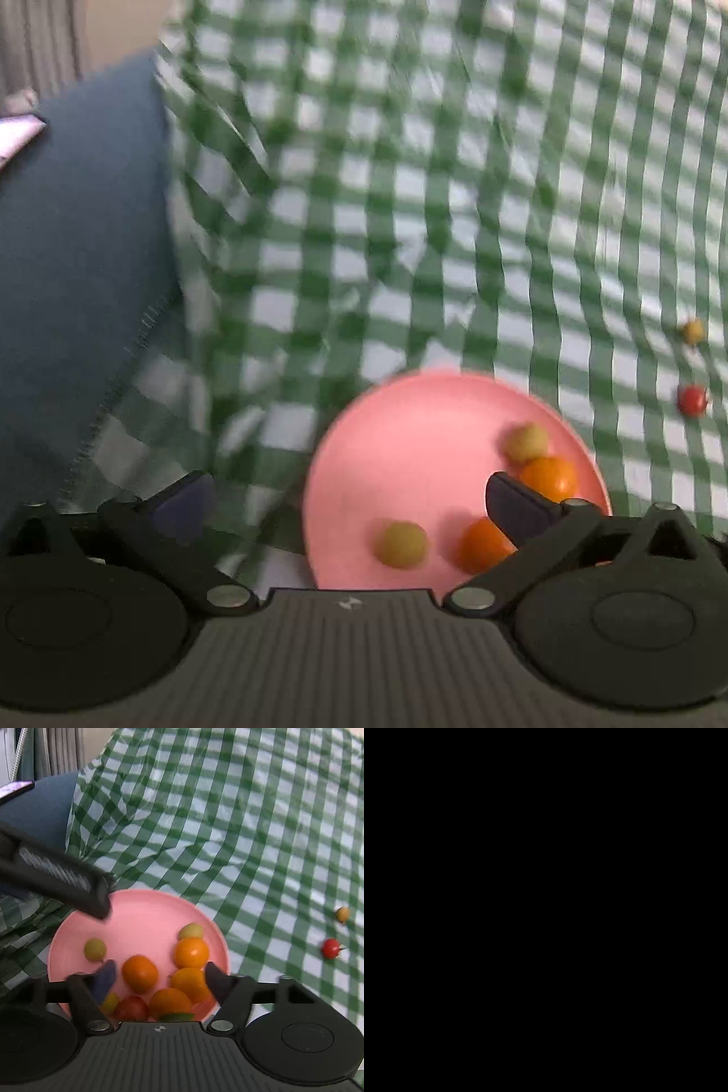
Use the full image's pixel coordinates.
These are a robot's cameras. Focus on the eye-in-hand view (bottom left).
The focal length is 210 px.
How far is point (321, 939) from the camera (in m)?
0.262
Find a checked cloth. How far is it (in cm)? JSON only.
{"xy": [247, 825], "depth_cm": 40.1}
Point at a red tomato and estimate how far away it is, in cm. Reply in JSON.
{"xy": [331, 948], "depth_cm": 23.1}
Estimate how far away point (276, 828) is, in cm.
37.7
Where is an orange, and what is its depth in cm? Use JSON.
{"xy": [140, 973], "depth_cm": 19.3}
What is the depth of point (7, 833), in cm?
6.6
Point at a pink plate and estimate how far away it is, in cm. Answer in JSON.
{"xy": [134, 907], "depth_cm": 27.7}
